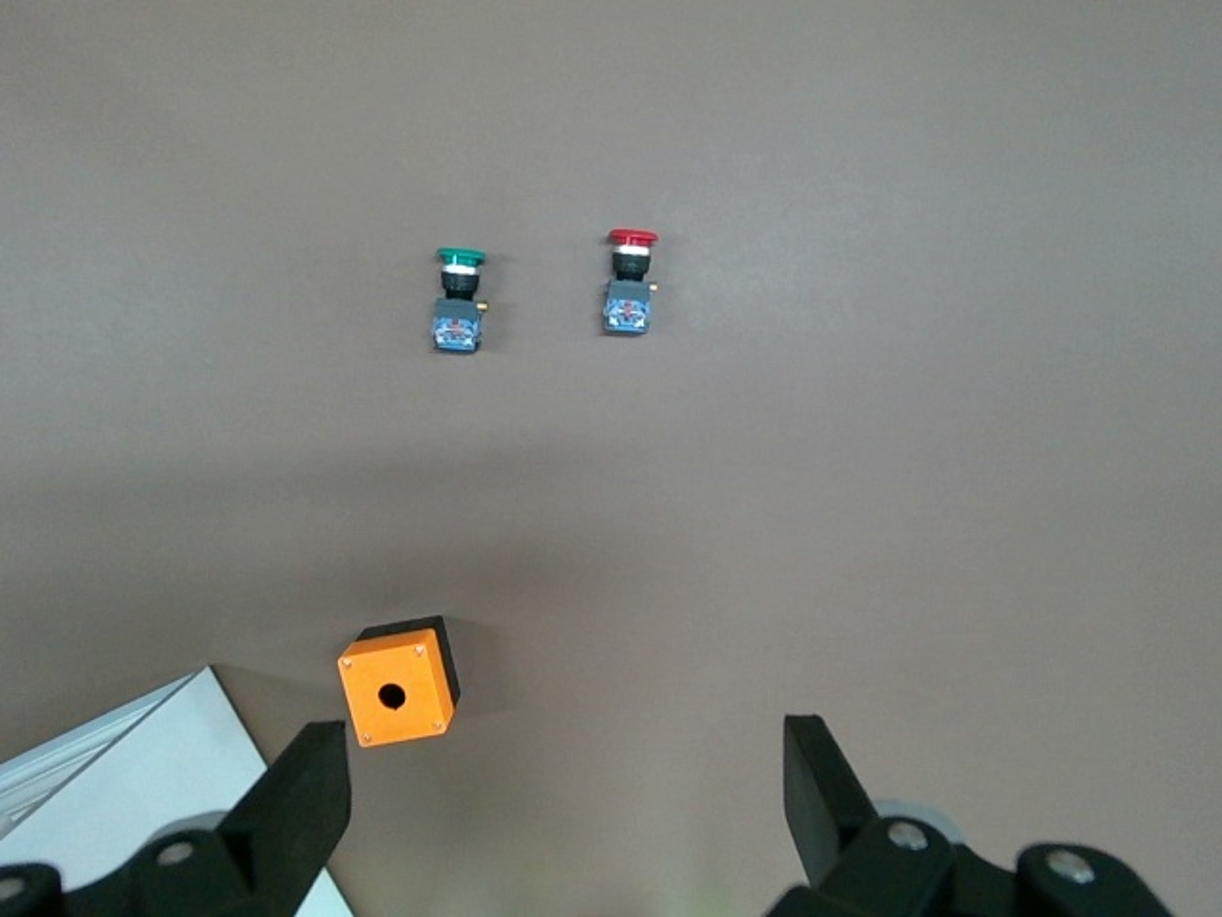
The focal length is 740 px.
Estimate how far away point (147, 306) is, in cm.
59.9
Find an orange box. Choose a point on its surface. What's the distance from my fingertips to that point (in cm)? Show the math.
Where the fingertips would meet: pixel (566, 730), depth ≈ 16.4 cm
Orange box: pixel (396, 673), depth ≈ 58.8 cm
Forward = object depth − fingertip depth = 58.8 − 16.4 = 42.4 cm
Right of the fingertips ≈ -16.4 cm
Down from the fingertips ≈ 10.9 cm
Total distance = √(forward² + right² + down²) = √(42.4² + (-16.4)² + 10.9²) = 46.7 cm
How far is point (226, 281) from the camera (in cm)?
59.6
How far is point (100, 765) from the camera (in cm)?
49.7
